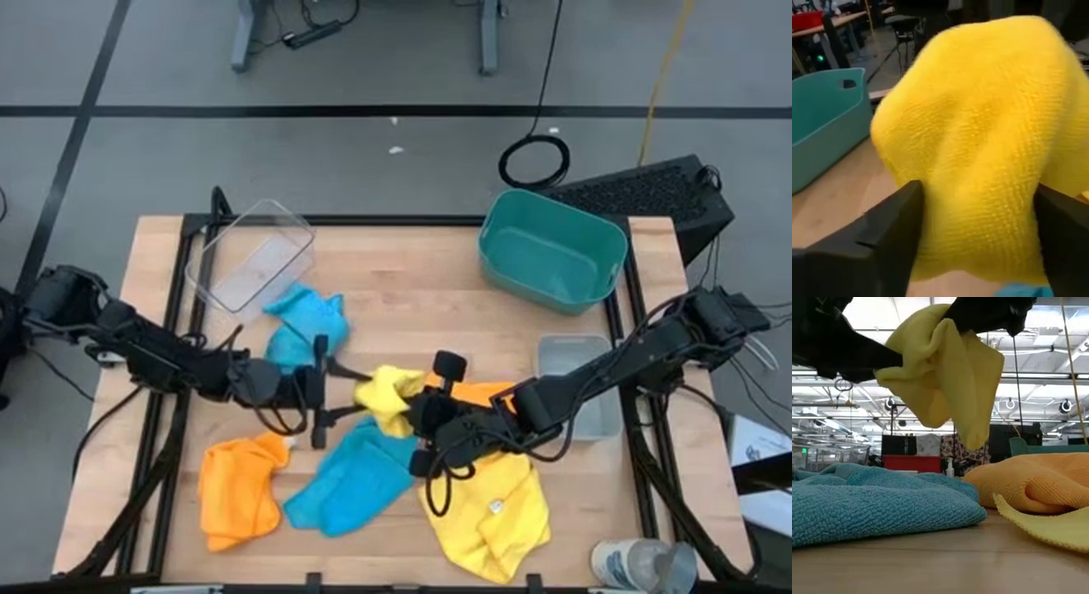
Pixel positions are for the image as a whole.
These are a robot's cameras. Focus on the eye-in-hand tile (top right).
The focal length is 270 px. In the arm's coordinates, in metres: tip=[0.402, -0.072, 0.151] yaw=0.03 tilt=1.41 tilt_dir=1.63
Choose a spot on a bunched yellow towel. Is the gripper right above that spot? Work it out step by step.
Bunched yellow towel: at (992, 141)
Spot straight below the gripper: (974, 197)
Error right in the image: about 0.010 m
Error up in the image: about -0.003 m
Image right, in the arm's axes = (cos(yaw), sin(yaw)) = (cos(0.03), sin(0.03)) = (1.000, 0.030)
Image up, in the arm's axes = (-sin(yaw), cos(yaw)) = (-0.030, 1.000)
Move = error right * image right + error up * image up = 0.010 * (1.000, 0.030) + (-0.003) * (-0.030, 1.000) = (0.010, -0.003) m
Goal = tip + move = (0.402, -0.072) + (0.010, -0.003) = (0.412, -0.075) m
Length of the move = sqrt(0.010^2 + (-0.003)^2) = 0.010 m
Lined up (within 0.02 m)? 0.010 < 0.02, so yes
